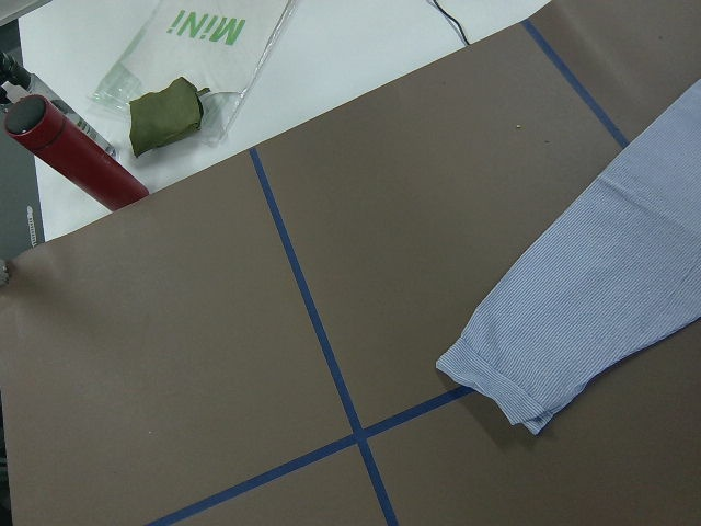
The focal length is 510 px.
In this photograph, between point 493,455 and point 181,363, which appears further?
point 181,363

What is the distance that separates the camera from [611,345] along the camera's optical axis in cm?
49.6

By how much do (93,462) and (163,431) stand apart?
0.087 metres

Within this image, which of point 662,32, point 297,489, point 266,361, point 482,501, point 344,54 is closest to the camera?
point 482,501

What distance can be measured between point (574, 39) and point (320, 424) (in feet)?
1.844

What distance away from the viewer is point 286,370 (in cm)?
56.0

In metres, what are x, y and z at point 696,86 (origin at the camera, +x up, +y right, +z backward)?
(0.208, 0.398, -0.583)

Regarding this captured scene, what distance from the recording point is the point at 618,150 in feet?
1.891

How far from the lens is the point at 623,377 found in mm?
488

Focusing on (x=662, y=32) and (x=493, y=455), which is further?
(x=662, y=32)

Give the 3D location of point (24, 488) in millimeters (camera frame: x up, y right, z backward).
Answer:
(-251, -368, -570)

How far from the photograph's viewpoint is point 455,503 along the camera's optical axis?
477mm

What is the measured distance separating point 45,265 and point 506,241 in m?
0.596

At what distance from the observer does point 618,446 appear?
18.39 inches

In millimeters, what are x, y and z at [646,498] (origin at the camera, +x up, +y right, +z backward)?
(-205, 261, -448)

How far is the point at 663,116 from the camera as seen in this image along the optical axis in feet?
1.893

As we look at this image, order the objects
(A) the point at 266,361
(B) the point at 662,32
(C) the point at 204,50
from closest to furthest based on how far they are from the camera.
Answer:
(A) the point at 266,361 → (B) the point at 662,32 → (C) the point at 204,50

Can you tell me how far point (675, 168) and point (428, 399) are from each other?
14.47 inches

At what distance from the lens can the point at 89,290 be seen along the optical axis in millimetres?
654

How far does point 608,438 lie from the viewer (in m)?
0.472

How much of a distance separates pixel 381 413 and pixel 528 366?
154 millimetres

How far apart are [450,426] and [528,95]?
40.7cm

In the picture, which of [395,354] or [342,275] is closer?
[395,354]
